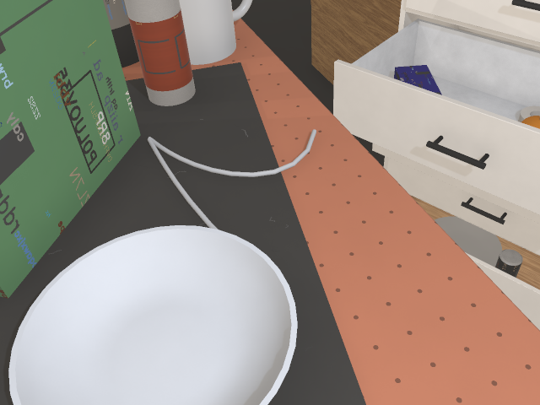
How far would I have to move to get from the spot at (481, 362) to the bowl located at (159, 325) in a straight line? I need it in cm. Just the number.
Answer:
17.2
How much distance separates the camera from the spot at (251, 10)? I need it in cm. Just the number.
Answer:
281.3
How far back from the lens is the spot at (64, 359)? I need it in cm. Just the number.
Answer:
27.3
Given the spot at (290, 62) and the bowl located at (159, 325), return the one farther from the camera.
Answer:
spot at (290, 62)
